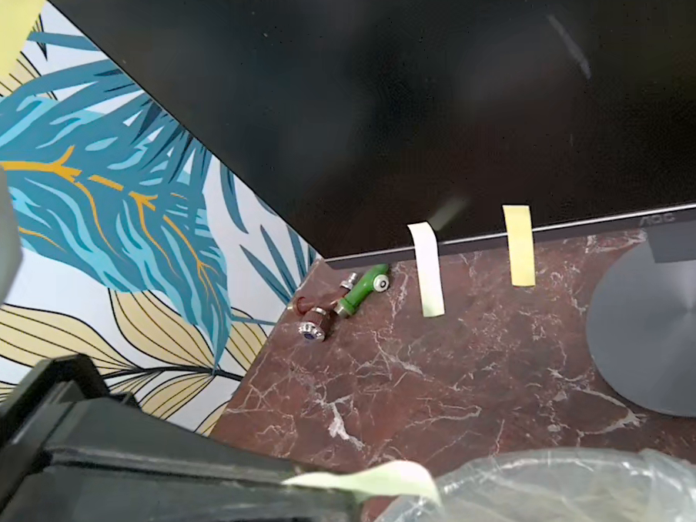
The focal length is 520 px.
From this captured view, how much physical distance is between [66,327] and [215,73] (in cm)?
47.9

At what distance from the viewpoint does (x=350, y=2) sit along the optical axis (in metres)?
0.292

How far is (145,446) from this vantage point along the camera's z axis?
15.0 centimetres

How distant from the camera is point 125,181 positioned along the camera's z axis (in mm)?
770

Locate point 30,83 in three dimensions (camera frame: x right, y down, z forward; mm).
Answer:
(-346, -183, 704)

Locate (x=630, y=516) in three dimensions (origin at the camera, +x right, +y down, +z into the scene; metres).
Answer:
(0.104, 0.088, 0.168)

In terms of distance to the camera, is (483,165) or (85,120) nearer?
(483,165)

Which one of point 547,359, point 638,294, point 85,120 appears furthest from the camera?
point 85,120

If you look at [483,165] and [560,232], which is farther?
[560,232]

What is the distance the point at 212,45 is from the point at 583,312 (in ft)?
1.324

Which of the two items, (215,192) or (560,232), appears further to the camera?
(215,192)

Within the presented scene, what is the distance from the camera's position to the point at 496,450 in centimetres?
48.4

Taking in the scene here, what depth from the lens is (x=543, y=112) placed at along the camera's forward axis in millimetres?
294

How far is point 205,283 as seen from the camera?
0.842 meters

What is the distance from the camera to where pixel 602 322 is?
0.479m

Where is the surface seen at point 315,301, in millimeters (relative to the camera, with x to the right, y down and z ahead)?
(-40, 58, 794)

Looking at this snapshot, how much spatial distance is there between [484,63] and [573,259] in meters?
0.349

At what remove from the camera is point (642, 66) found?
0.249 metres

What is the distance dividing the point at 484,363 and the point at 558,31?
0.373m

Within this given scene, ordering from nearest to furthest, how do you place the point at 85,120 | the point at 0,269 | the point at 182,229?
the point at 0,269 → the point at 85,120 → the point at 182,229

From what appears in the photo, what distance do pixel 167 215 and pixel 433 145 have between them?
544 mm

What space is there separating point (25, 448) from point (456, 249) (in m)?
0.334

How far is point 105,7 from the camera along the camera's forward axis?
363mm
